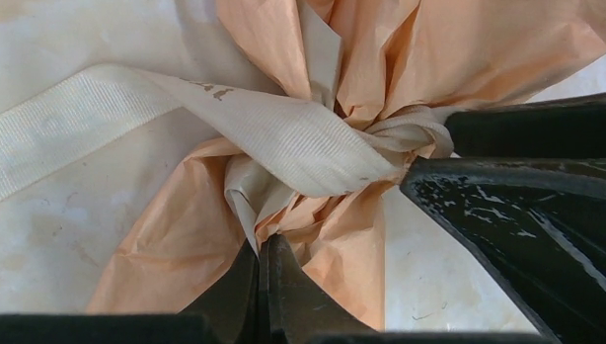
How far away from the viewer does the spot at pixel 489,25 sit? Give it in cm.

15 centimetres.

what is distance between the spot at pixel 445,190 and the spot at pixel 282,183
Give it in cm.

5 centimetres.

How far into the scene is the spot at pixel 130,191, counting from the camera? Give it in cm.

15 centimetres.

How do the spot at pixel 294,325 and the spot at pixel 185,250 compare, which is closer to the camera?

The spot at pixel 294,325.

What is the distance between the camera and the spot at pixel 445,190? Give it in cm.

13 centimetres.

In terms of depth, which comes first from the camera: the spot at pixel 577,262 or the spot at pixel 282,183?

The spot at pixel 577,262.

